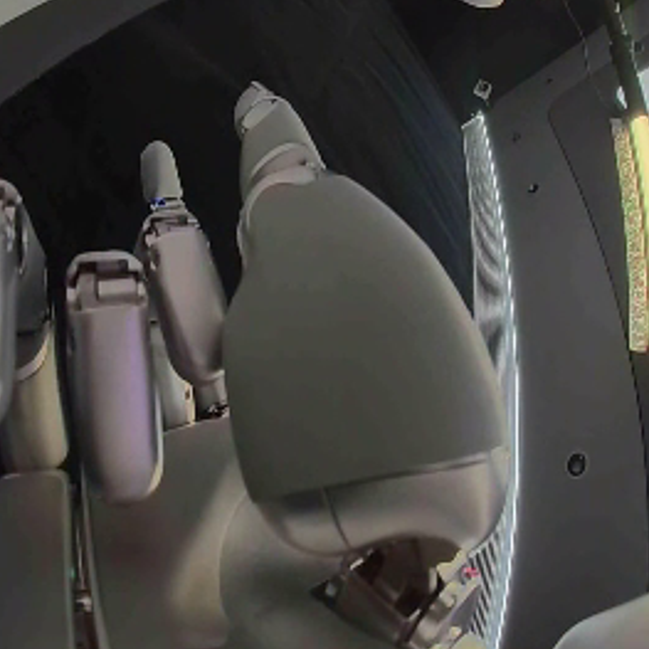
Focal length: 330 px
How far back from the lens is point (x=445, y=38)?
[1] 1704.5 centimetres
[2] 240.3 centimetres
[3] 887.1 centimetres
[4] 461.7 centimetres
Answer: [2] 240.3 centimetres
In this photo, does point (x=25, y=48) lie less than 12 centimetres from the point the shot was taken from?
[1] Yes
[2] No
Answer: [2] No
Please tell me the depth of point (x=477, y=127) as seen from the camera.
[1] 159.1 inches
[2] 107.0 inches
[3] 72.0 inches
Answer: [2] 107.0 inches
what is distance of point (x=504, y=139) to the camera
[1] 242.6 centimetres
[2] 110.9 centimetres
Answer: [1] 242.6 centimetres
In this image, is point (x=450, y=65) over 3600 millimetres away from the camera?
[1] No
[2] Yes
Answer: [1] No
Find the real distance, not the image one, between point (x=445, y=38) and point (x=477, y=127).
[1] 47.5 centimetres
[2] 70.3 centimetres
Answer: [2] 70.3 centimetres
